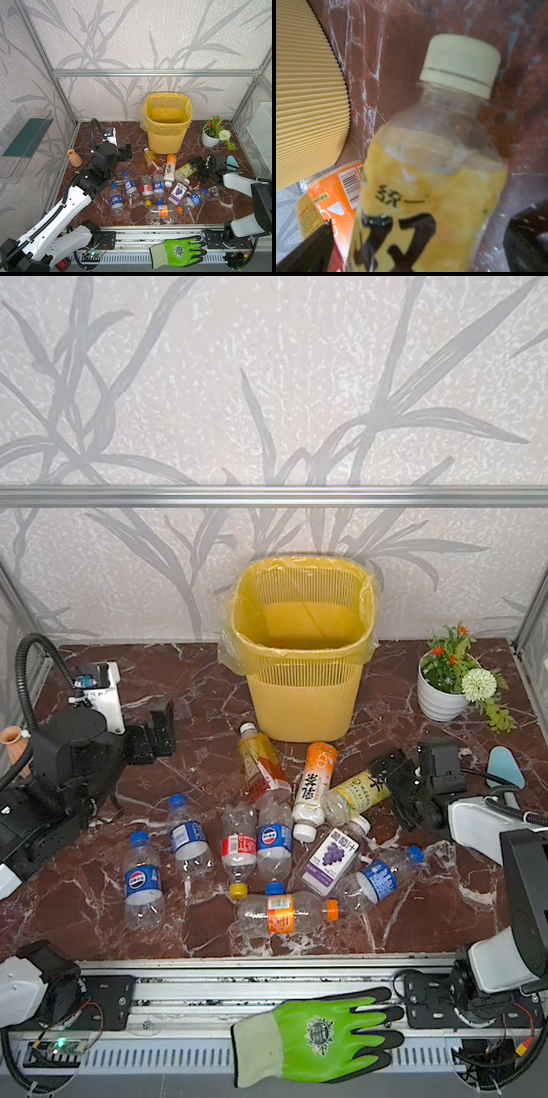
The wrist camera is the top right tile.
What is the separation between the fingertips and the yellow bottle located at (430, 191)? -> 4.7 cm
